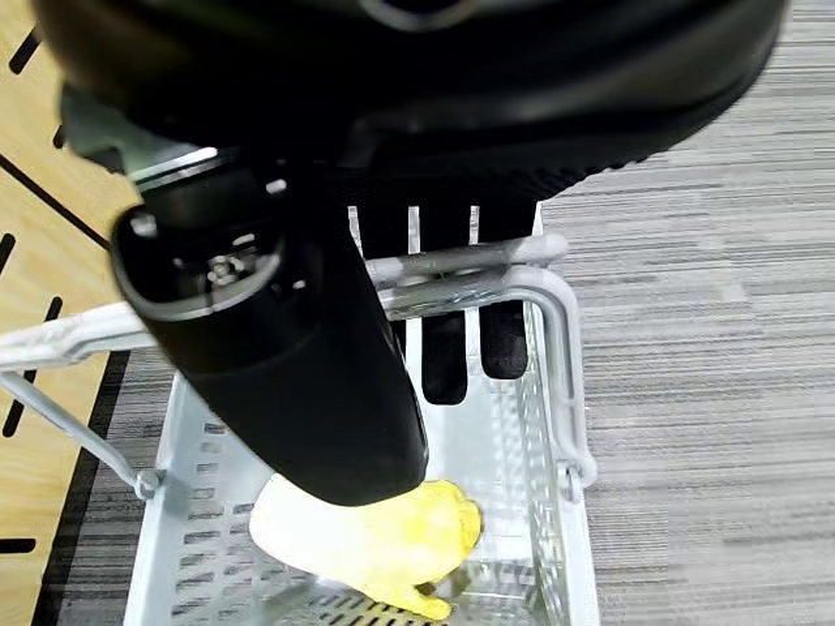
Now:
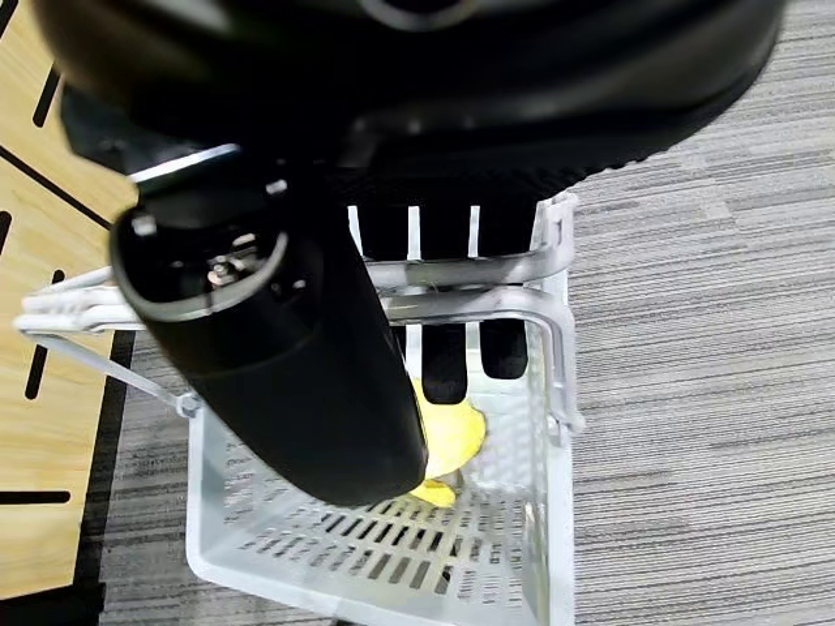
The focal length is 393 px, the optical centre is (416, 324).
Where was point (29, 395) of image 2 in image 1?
[6, 433]
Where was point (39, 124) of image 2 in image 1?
[59, 145]
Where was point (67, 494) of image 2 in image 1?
[32, 542]
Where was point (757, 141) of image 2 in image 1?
[771, 228]
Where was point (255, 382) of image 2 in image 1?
on the gripper
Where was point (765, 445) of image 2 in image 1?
[778, 545]
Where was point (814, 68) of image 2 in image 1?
[828, 161]
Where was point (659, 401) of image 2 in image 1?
[672, 489]
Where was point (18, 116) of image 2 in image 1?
[36, 135]
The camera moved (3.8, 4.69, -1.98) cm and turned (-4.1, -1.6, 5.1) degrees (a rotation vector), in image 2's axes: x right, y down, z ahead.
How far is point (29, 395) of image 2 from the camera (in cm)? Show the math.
In image 1: (6, 433)
Lens distortion: small
Without the rotation = (6, 433) rotated by (4.1, 1.6, -5.1) degrees = (45, 434)
Parallax in y = 434 - 395 = 39 px
Pixels from centre = 434 - 324 = 110 px
Depth = (focal length × move down - pixels from centre × move ahead) / parallax = (393 × 4.69 - 110 × (-1.98)) / 39 = (1843.17 - (-217.8)) / 39 = 2060.97 / 39 = 52.8 cm
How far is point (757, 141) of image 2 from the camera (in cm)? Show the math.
In image 1: (771, 228)
Lens distortion: small
Without the rotation = (771, 228) rotated by (4.1, 1.6, -5.1) degrees = (788, 161)
Parallax in x = 788 - 757 = 31 px
Pixels from centre = 788 - 416 = 372 px
Depth = (focal length × move right - pixels from centre × move ahead) / parallax = (393 × 3.8 - 372 × (-1.98)) / 31 = (1493.4 - (-736.56)) / 31 = 2229.96 / 31 = 71.9 cm
